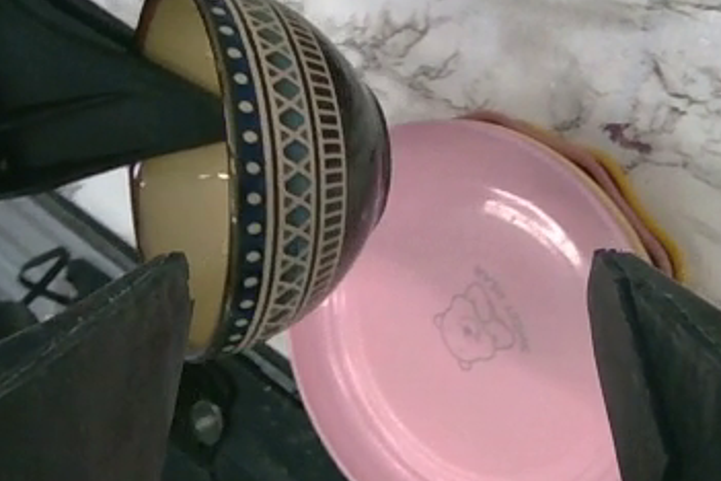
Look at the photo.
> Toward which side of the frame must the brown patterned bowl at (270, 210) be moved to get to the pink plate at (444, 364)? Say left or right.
right
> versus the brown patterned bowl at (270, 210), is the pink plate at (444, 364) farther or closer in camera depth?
farther
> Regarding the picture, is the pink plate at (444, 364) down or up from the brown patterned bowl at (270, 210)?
down
